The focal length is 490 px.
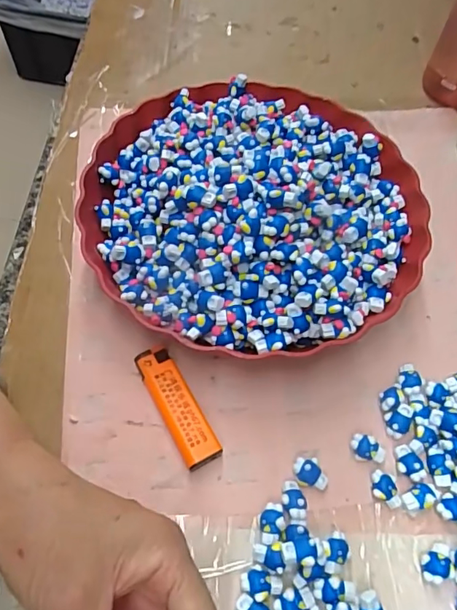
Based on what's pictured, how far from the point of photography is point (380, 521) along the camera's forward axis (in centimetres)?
29.1

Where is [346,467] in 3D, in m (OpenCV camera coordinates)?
(0.072, 0.100, 0.304)

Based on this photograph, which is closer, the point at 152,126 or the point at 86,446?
the point at 86,446

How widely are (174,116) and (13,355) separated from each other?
0.22 meters

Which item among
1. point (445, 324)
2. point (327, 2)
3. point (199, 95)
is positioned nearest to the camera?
point (445, 324)

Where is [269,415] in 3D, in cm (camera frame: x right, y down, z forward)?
(2.7, 7.2, 32.1)

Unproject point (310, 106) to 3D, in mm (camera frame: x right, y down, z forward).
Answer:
(66, -162, 400)

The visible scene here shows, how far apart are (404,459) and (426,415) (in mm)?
32

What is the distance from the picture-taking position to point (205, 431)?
29.7 cm

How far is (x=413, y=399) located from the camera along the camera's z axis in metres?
0.32

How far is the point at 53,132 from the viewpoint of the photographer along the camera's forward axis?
17.62 inches

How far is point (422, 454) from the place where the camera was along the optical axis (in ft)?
1.00

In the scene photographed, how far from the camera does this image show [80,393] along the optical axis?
0.32 metres

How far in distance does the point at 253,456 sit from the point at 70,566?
0.14m

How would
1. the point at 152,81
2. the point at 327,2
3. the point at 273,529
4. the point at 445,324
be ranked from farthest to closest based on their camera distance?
the point at 327,2 > the point at 152,81 > the point at 445,324 > the point at 273,529

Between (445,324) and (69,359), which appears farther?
(445,324)

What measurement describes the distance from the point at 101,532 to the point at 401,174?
320mm

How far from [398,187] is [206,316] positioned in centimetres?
18.8

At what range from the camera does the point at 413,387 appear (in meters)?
0.33

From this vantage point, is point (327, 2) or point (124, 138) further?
point (327, 2)

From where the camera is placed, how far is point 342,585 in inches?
10.41

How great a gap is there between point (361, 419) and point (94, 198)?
0.787 feet

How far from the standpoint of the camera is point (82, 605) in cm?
18.6
